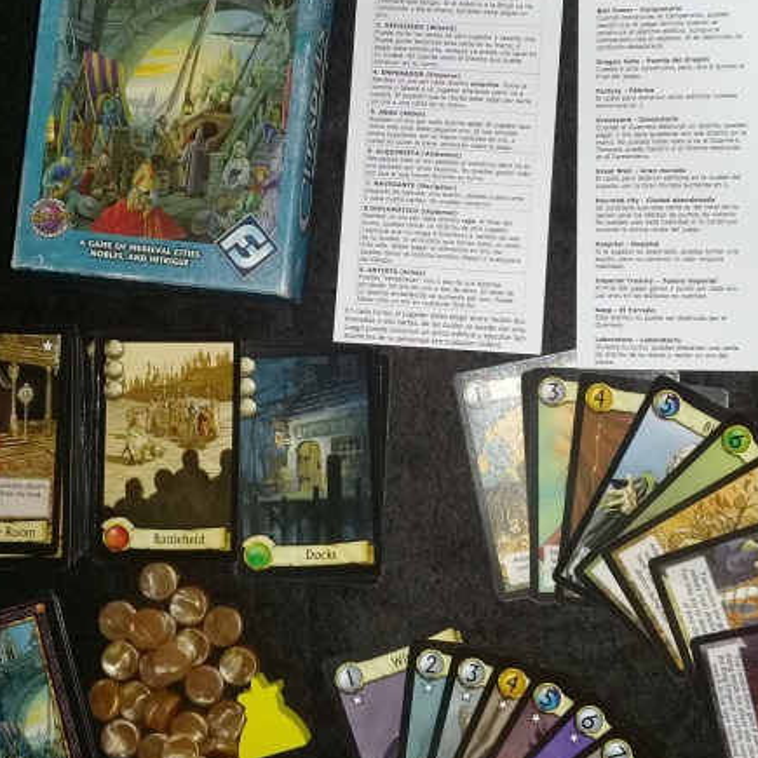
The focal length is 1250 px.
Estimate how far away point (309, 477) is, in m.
0.500
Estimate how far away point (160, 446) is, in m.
0.503
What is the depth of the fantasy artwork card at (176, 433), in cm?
50.3
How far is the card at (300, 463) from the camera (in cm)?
50.1
